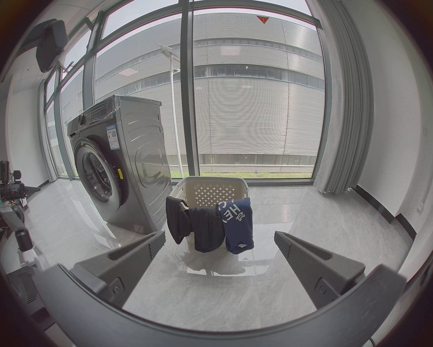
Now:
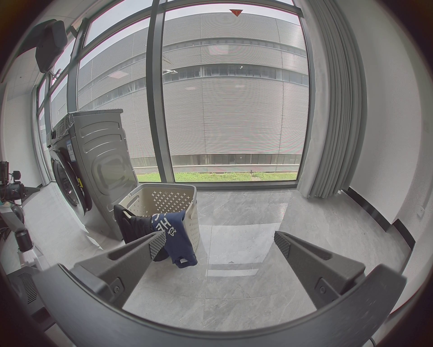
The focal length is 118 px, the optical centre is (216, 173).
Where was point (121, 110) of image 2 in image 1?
[160, 103]
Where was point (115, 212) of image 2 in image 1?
[167, 204]
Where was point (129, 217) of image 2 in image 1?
[186, 208]
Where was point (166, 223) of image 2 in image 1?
[235, 209]
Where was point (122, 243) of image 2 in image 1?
hidden
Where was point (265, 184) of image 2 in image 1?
[285, 181]
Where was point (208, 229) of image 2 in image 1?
hidden
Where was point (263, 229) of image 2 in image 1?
[291, 219]
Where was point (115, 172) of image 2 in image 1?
[154, 164]
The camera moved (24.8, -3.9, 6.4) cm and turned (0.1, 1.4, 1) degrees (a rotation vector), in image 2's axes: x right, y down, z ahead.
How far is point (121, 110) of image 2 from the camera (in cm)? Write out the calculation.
Match in image 1: (160, 103)
Lens distortion: too large to triangulate
Estimated depth ≈ 61.2 cm
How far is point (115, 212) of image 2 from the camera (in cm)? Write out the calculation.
Match in image 1: (167, 204)
Lens distortion: too large to triangulate
Estimated depth ≈ 42.6 cm
